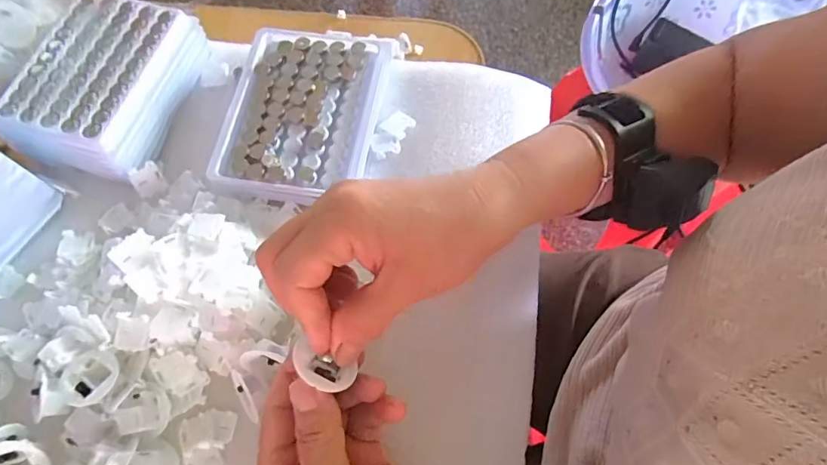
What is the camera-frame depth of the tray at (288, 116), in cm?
33.3
